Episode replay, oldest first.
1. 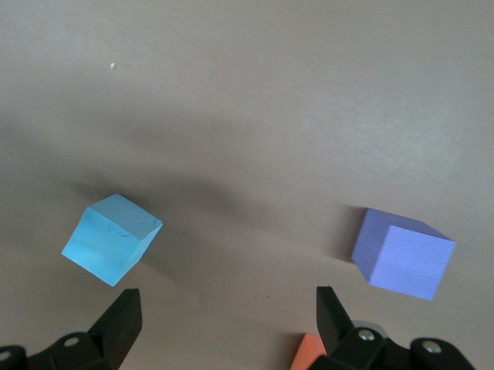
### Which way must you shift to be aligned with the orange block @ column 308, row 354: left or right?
right

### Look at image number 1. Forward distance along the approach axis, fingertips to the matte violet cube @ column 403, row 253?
9.7 centimetres

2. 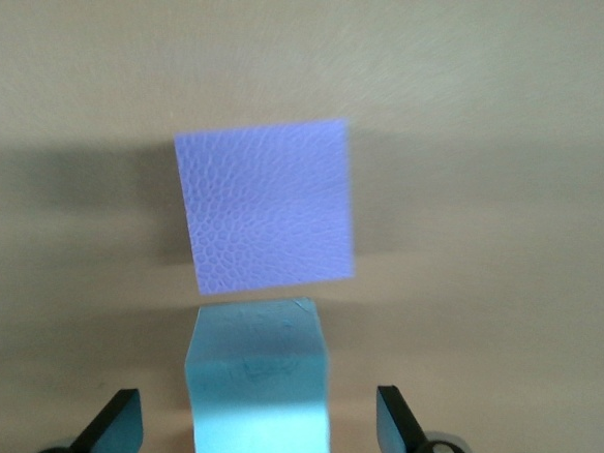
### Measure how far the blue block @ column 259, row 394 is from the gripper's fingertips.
1.1 centimetres

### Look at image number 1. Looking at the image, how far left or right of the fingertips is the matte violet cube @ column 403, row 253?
14.8 centimetres to the right

